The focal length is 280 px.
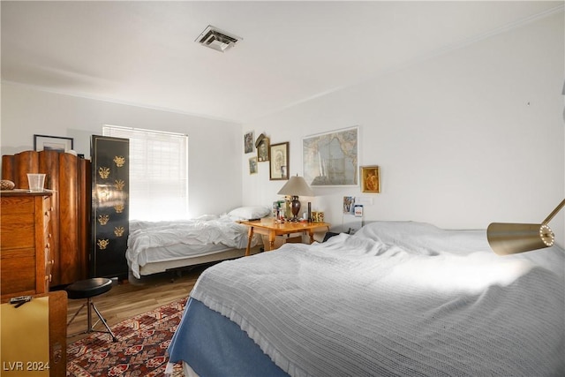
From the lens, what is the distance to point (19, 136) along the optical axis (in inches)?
135

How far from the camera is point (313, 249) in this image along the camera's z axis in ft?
7.20

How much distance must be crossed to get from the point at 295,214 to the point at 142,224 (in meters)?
2.09

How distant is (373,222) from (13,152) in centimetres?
429

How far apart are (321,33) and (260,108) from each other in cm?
231

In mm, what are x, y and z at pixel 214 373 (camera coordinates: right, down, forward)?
(-355, 956, 1452)

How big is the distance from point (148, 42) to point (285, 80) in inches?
59.1

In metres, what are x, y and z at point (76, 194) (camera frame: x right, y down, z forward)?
(-2.43, 0.07, 3.31)

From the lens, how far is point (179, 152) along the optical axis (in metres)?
4.74

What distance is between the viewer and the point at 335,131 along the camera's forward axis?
3.54 meters

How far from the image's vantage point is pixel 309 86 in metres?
3.51

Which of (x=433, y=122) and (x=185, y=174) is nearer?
(x=433, y=122)

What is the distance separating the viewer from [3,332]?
1320mm

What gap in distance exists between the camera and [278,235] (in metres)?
3.46

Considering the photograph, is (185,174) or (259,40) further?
(185,174)

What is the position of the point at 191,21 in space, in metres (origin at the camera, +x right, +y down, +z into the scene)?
(-0.70, -1.27, 2.14)

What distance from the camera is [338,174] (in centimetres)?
351

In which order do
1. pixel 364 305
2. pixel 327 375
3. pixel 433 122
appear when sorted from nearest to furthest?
pixel 327 375, pixel 364 305, pixel 433 122

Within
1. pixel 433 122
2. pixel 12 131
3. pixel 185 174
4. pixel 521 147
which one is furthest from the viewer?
pixel 185 174

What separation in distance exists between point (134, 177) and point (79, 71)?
64.5 inches

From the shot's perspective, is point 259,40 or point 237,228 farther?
point 237,228

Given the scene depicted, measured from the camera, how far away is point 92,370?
1853 millimetres

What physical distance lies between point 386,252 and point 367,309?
109 centimetres
